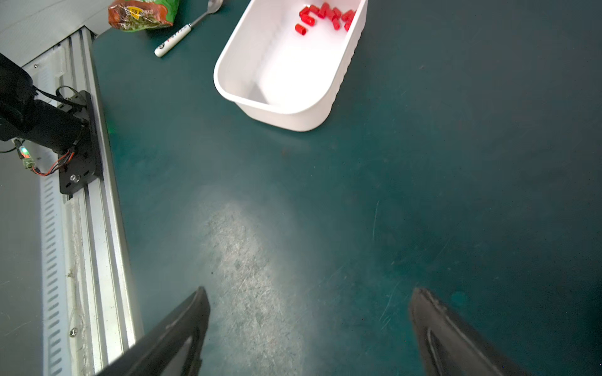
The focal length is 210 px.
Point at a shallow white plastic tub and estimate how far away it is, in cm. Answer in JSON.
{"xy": [279, 72], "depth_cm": 35.5}
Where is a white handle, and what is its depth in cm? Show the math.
Pixel: (168, 44)
Edge pixels: (155, 55), (190, 25)
Size in pixels = sqrt((190 - 155)**2 + (55 - 25)**2) = 46 px
Physical size ~ 9.0 cm
Distance = focal length * physical size / size in pixels = 210 * 9.0 / 46 = 41.1 cm
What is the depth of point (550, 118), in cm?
25.6
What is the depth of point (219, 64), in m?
0.292
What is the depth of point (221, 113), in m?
0.355
